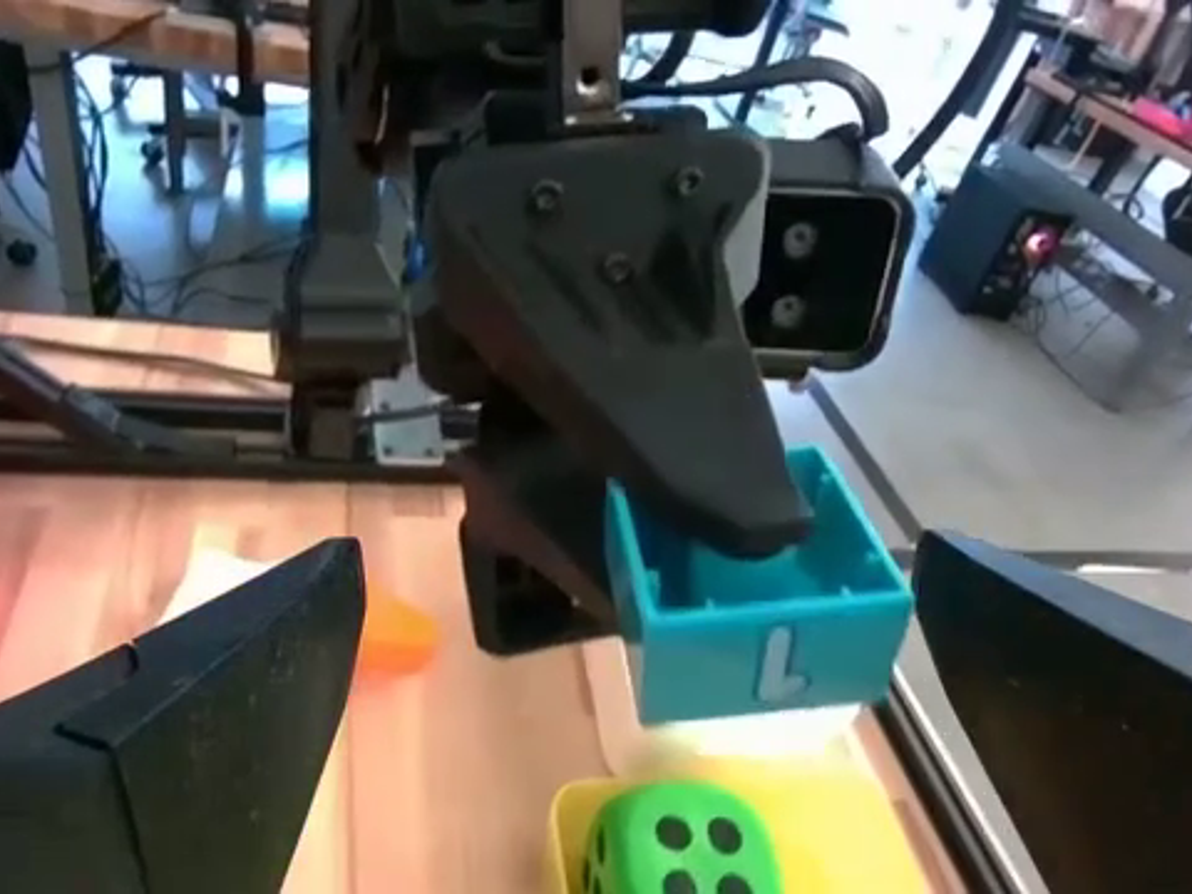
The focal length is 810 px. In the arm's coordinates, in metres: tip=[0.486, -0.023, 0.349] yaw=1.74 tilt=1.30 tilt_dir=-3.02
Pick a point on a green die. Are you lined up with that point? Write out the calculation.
Green die: at (676, 843)
Spot straight below the gripper: (658, 580)
Offset right in the picture ≈ 0.086 m
Offset up in the picture ≈ 0.110 m (as if seen from straight overhead; perspective puts the point's pixel below the landing spot)
Picture right, in the arm's axes = (cos(yaw), sin(yaw)) = (cos(1.74), sin(1.74)) = (-0.168, 0.986)
Picture up, in the arm's axes = (-sin(yaw), cos(yaw)) = (-0.986, -0.168)
Move = offset right · picture right + offset up · picture up = 0.086 · (-0.168, 0.986) + 0.110 · (-0.986, -0.168) = (-0.123, 0.066) m
Target = tip + move = (0.486, -0.023) + (-0.123, 0.066) = (0.363, 0.043) m
Length of the move = √((-0.123)² + 0.066²) = 0.140 m
Lined up (within 0.02 m)? 0.140 ≥ 0.02, so no
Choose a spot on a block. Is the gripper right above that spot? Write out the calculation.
Block: at (748, 609)
Spot straight below the gripper: (658, 580)
Offset right in the picture ≈ 0.007 m
Offset up in the picture ≈ -0.012 m
Picture right, in the arm's axes = (cos(yaw), sin(yaw)) = (cos(1.74), sin(1.74)) = (-0.168, 0.986)
Picture up, in the arm's axes = (-sin(yaw), cos(yaw)) = (-0.986, -0.168)
Move = offset right · picture right + offset up · picture up = 0.007 · (-0.168, 0.986) + (-0.012) · (-0.986, -0.168) = (0.011, 0.009) m
Target = tip + move = (0.486, -0.023) + (0.011, 0.009) = (0.497, -0.014) m
Length of the move = √(0.011² + 0.009²) = 0.014 m
Lined up (within 0.02 m)? 0.014 < 0.02, so yes
